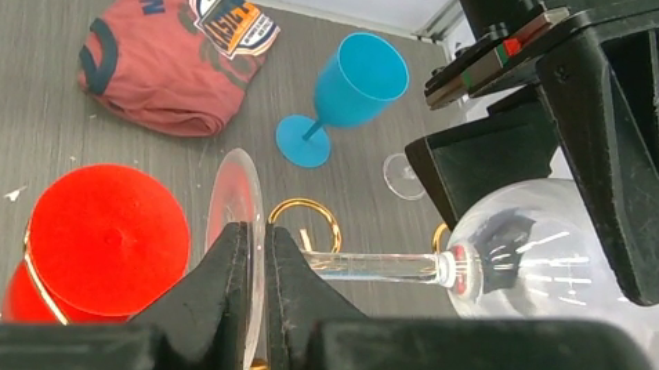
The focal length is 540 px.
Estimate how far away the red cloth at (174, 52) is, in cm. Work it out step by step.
True size ≈ 18.7 cm
Opposite edges: (108, 8), (242, 98)
Size in the image = √((242 − 108)² + (98 − 8)²) = 161 px
Distance from the camera = focal length × true size ÷ size in the image = 540 × 18.7 ÷ 161 = 62.7 cm
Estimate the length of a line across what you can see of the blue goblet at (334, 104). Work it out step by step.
True size ≈ 18.3 cm
Opposite edges: (285, 155), (393, 46)
Size in the image = √((393 − 285)² + (155 − 46)²) = 153 px
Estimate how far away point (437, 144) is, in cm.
24.1
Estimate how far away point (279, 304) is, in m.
0.090
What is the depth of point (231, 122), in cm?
65.9
